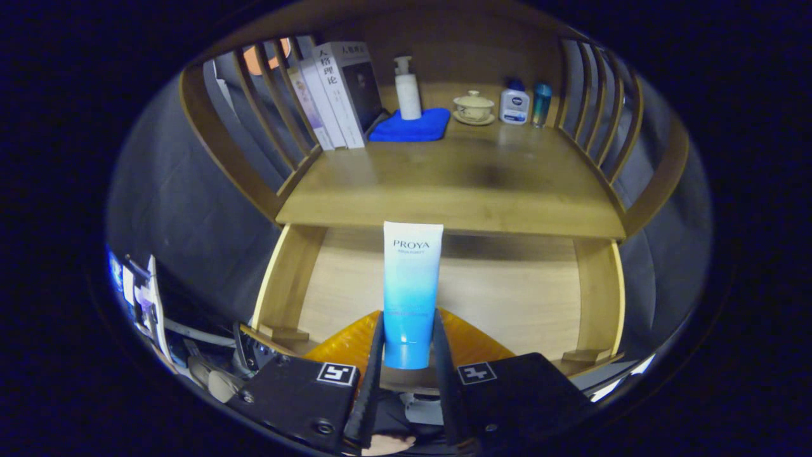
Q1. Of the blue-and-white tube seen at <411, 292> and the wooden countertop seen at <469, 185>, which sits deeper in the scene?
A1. the wooden countertop

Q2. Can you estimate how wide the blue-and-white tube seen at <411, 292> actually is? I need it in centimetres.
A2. 3.3 cm

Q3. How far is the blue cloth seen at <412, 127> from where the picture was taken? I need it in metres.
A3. 0.349 m

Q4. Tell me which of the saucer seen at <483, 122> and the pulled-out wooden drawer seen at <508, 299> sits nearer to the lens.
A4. the pulled-out wooden drawer

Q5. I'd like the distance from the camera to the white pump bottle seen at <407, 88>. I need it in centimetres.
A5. 31.3 cm

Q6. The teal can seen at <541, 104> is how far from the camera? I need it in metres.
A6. 0.287 m

